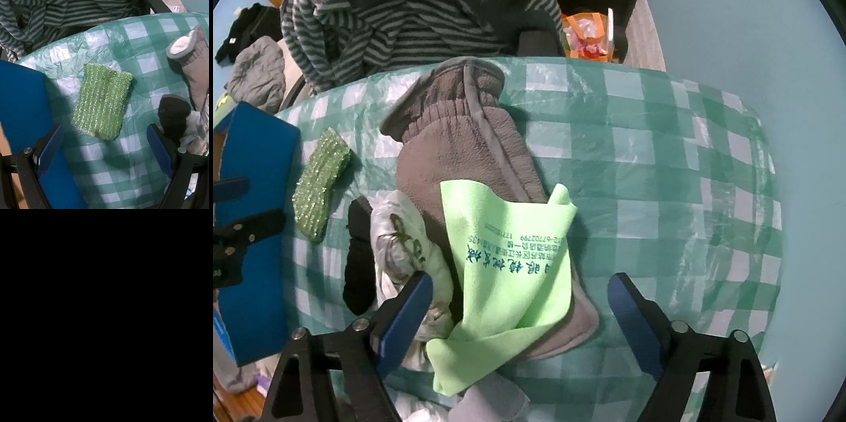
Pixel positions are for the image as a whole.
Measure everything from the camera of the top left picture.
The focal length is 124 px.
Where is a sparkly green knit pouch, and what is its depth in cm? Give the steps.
Pixel: (103, 102)
Opposite edges: (92, 136), (109, 67)
Size in pixels = √((109 − 92)² + (136 − 67)²) = 71 px
Real size ≈ 10.6 cm
Distance from the camera = focal length × real size ÷ size in pixels = 124 × 10.6 ÷ 71 = 18.5 cm
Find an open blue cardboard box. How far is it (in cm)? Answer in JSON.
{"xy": [22, 108], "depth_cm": 12.4}
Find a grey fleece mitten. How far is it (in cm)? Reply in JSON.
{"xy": [200, 70], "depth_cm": 13.4}
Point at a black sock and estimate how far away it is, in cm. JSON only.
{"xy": [174, 114], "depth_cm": 15.0}
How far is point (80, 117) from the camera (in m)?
0.18
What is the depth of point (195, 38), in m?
0.12
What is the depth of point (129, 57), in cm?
19.0
